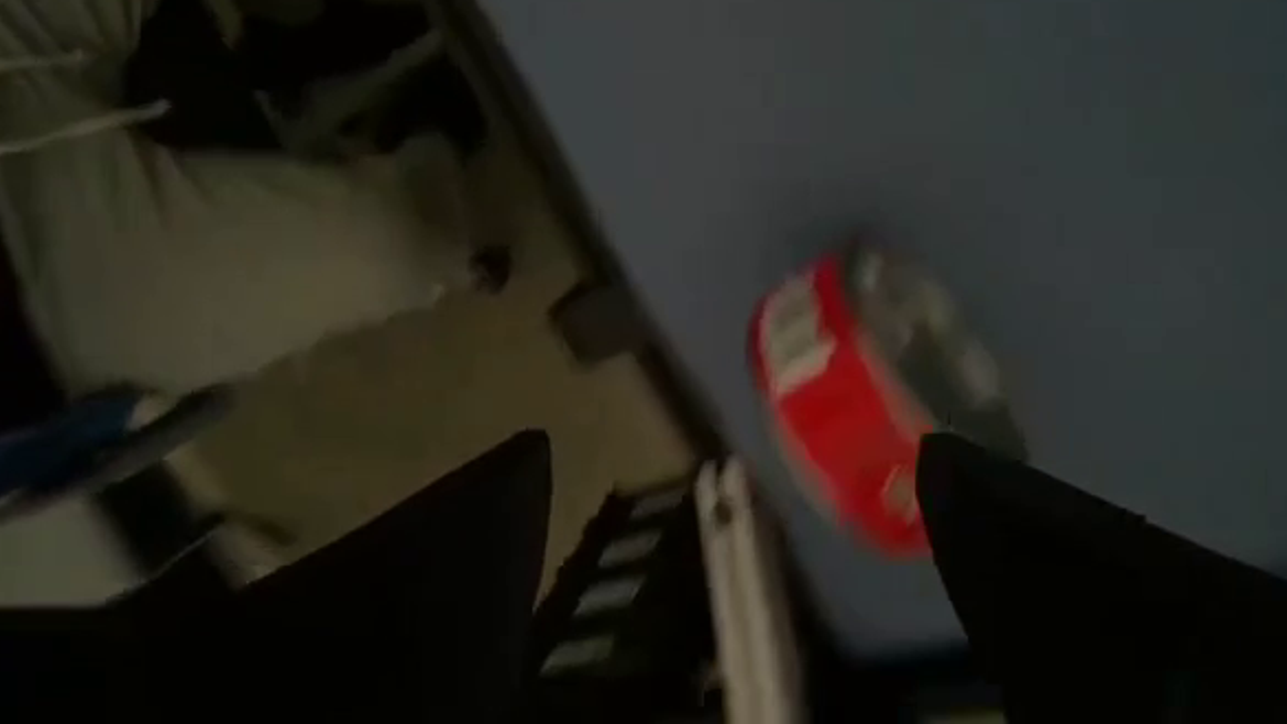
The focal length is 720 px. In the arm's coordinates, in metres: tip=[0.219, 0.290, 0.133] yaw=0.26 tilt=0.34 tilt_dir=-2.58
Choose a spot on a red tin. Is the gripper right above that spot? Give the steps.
Red tin: at (848, 421)
Spot straight below the gripper: (820, 272)
Gap right in the image ≈ 0.013 m
Gap up in the image ≈ -0.026 m
Image right, in the arm's axes = (cos(yaw), sin(yaw)) = (cos(0.26), sin(0.26)) = (0.966, 0.257)
Image up, in the arm's axes = (-sin(yaw), cos(yaw)) = (-0.257, 0.966)
Move = gap right × image right + gap up × image up = 0.013 × (0.966, 0.257) + (-0.026) × (-0.257, 0.966) = (0.019, -0.022) m
New position = tip + move = (0.219, 0.290) + (0.019, -0.022) = (0.238, 0.268) m
Distance to move = √(0.019² + (-0.022)²) = 0.029 m
Lined up (within 0.02 m)? 0.029 ≥ 0.02, so no
